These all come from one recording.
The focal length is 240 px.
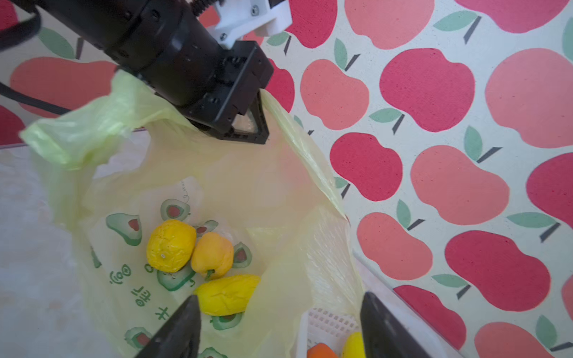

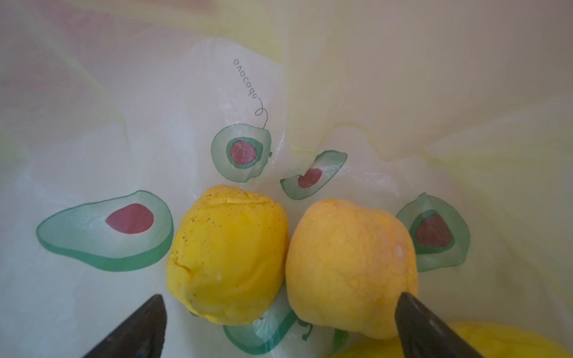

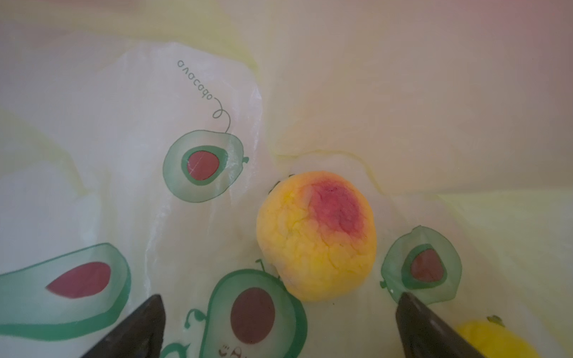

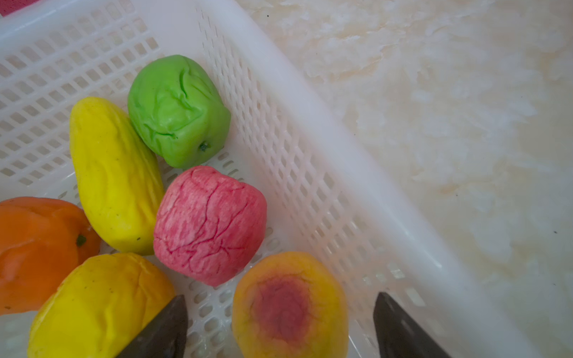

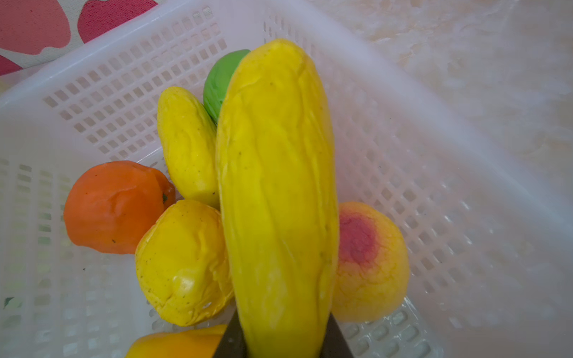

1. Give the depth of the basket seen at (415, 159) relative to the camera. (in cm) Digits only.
12.5
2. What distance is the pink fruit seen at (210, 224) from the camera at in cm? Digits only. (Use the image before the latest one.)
12.9
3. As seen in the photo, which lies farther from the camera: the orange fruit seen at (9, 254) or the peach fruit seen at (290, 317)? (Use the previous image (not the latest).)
orange fruit
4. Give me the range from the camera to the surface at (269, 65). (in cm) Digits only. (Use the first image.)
17.8
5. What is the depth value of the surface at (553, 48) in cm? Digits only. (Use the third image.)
26.6
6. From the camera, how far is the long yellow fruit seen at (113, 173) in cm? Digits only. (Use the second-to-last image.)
15.3
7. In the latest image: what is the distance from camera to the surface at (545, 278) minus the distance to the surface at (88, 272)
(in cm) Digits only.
-9.1
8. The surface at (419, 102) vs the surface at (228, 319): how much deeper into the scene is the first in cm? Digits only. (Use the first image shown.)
16.1
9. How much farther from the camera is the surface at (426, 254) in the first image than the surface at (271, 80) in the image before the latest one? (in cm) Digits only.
47.9
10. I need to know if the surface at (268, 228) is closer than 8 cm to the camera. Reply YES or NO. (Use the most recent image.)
YES
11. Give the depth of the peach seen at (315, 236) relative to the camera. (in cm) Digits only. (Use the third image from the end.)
10.7
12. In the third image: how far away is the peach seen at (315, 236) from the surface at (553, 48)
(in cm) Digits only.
36.0
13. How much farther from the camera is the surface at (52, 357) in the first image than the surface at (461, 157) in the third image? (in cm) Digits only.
5.0
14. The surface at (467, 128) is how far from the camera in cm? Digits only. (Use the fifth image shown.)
10.8
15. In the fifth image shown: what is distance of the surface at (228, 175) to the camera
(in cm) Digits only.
6.6
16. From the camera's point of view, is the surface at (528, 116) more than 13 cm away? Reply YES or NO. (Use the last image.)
YES
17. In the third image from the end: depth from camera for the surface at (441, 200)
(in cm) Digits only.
18.6
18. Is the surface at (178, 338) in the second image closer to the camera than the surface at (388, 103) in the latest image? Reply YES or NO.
NO
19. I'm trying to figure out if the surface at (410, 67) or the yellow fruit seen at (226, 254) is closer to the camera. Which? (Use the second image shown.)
yellow fruit seen at (226, 254)
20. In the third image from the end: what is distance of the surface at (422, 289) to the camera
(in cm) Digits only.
15.7
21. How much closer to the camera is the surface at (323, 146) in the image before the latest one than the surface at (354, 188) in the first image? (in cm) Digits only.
53.5
